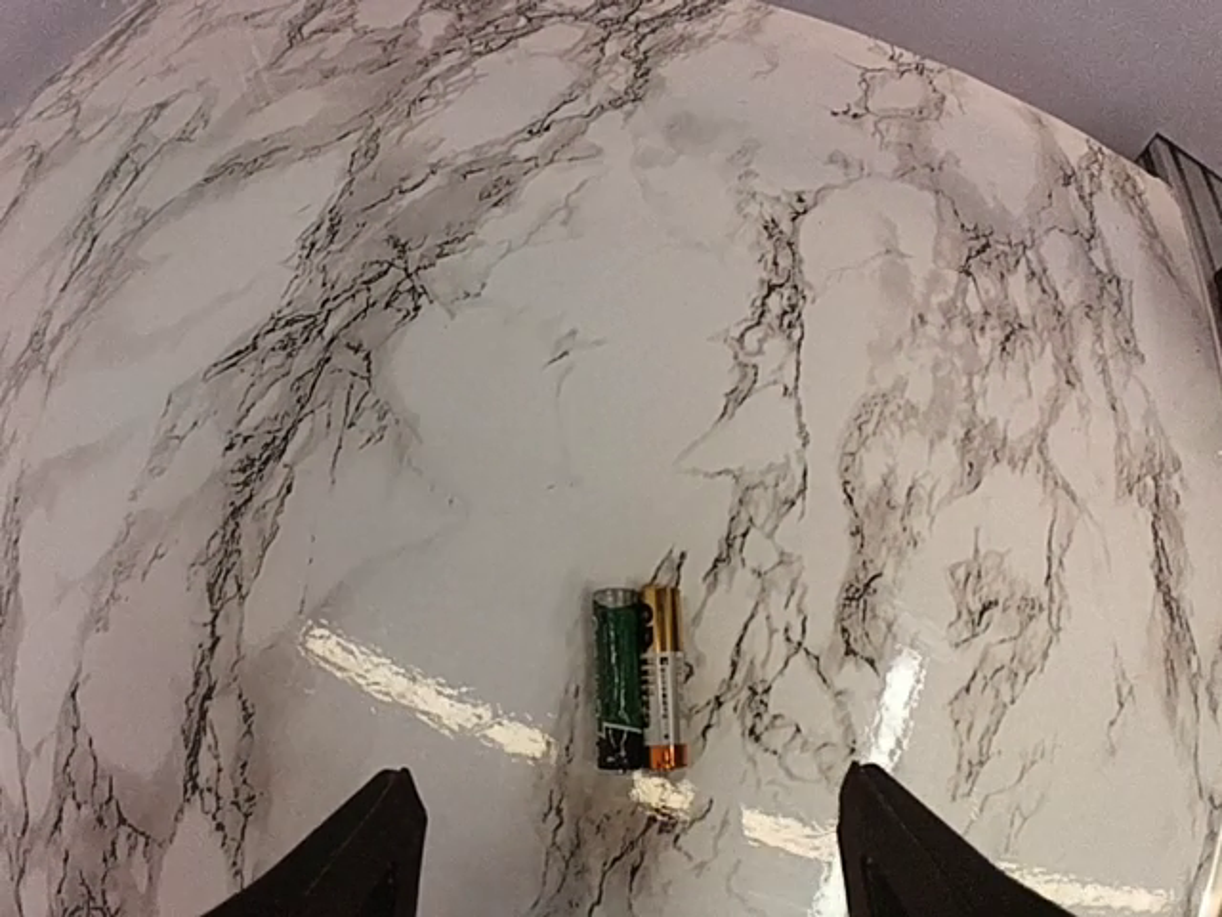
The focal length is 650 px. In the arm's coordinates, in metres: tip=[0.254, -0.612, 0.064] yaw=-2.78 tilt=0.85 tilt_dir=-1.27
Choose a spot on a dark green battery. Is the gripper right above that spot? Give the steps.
Dark green battery: pixel (617, 606)
Where the gripper would land: (618, 789)
Gap right in the image ≈ 0.000 m
Gap up in the image ≈ 0.043 m
Image right, in the arm's axes = (cos(yaw), sin(yaw)) = (cos(-2.78), sin(-2.78)) = (-0.935, -0.354)
Image up, in the arm's axes = (-sin(yaw), cos(yaw)) = (0.354, -0.935)
Move = gap right × image right + gap up × image up = 0.000 × (-0.935, -0.354) + 0.043 × (0.354, -0.935) = (0.015, -0.040) m
Goal = tip + move = (0.254, -0.612) + (0.015, -0.040) = (0.269, -0.652) m
Length of the move = √(0.015² + (-0.040)²) = 0.043 m
Lined up (within 0.02 m)? 0.043 ≥ 0.02, so no
